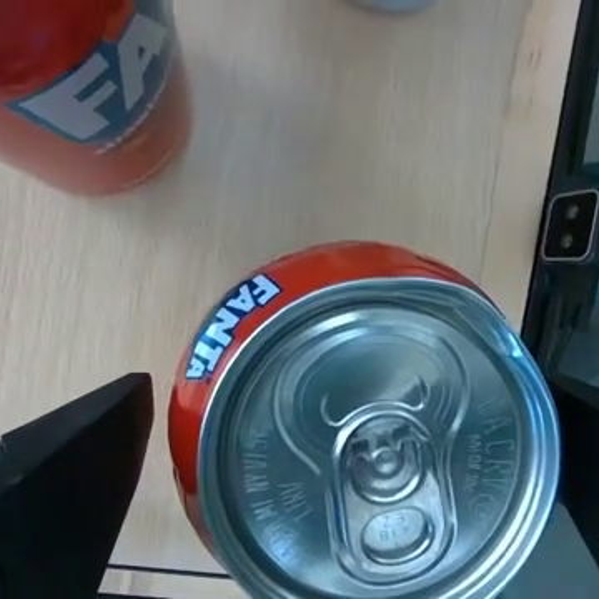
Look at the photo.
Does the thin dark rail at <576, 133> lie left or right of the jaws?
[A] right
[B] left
A
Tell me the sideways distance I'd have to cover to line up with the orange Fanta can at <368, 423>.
right: 0.1 centimetres
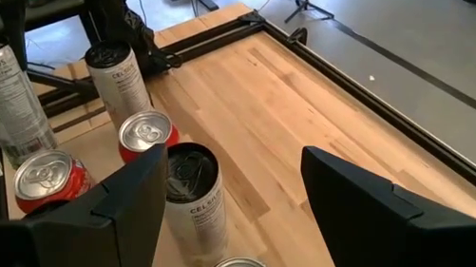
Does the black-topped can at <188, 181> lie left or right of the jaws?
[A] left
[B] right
A
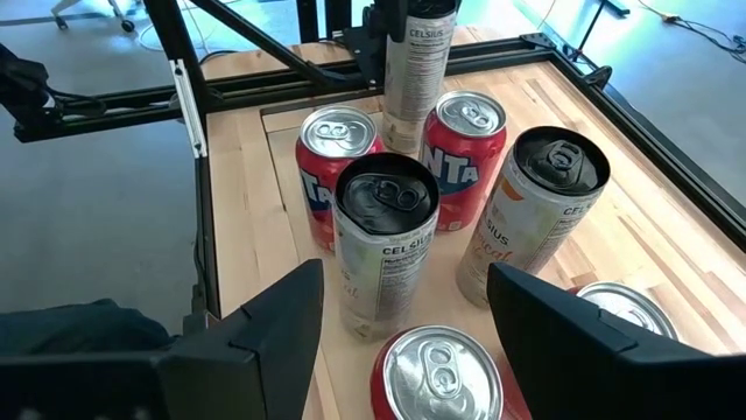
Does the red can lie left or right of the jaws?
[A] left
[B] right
B
